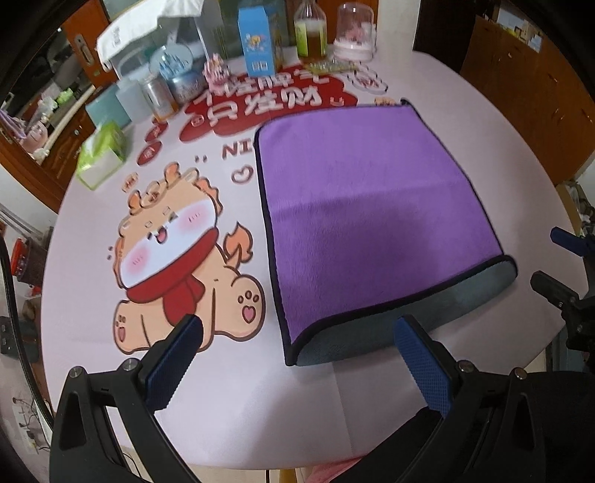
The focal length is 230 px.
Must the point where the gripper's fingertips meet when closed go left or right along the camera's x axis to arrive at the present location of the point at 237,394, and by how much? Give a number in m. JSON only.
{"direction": "left", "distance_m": 0.056}

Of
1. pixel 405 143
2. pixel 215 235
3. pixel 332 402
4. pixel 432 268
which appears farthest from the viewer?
pixel 405 143

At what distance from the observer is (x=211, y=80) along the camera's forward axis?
342mm

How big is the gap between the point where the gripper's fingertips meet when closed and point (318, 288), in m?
0.088

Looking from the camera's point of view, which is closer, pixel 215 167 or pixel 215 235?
pixel 215 235

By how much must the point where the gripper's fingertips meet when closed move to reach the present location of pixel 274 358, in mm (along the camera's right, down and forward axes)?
(-20, 65, 67)

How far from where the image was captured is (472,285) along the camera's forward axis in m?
0.191

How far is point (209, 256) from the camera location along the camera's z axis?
242mm

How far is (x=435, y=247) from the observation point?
0.221 meters

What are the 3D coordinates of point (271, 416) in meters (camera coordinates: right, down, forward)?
(-0.023, 0.157, 0.176)

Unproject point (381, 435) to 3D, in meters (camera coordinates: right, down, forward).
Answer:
(0.084, 0.180, 0.158)

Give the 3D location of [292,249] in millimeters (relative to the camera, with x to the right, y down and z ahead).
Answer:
(-3, -2, 233)

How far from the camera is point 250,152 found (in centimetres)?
29.8

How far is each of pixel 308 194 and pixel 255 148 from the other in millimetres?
115

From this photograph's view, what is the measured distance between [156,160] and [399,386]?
46.5 cm

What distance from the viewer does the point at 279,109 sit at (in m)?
0.337

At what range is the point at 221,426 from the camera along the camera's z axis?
17.2 cm

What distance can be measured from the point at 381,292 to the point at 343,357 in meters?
0.072

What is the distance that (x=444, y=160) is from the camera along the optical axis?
268 mm

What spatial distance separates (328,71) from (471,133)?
1.071 feet

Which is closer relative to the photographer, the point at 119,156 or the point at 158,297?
the point at 158,297

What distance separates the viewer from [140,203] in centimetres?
28.4

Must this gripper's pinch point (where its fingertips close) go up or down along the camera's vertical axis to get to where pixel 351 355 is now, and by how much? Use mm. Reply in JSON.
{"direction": "down", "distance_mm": 57}

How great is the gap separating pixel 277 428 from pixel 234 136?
1.265ft

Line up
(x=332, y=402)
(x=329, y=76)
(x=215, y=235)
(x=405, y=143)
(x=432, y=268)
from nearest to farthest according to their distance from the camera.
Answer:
1. (x=332, y=402)
2. (x=432, y=268)
3. (x=215, y=235)
4. (x=405, y=143)
5. (x=329, y=76)

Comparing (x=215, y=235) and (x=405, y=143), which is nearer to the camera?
(x=215, y=235)

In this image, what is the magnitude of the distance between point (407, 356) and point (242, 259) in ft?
0.612
